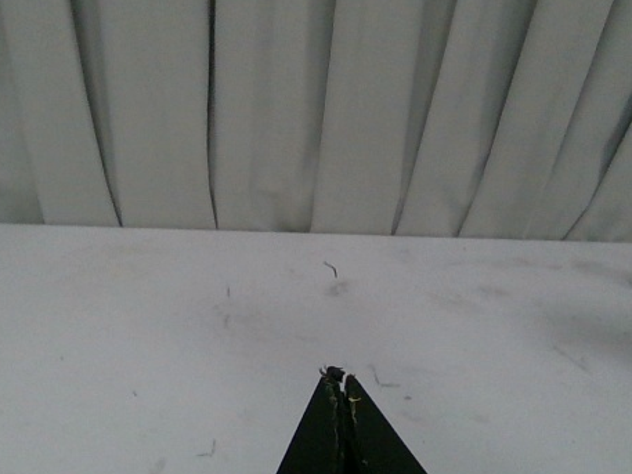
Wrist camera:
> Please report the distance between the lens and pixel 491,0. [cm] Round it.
56 cm
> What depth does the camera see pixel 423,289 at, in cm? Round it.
62 cm
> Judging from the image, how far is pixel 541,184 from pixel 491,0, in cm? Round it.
22 cm
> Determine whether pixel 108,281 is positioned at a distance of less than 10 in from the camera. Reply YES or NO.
NO
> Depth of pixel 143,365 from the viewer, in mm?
481 mm
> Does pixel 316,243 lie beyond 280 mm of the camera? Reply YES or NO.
YES
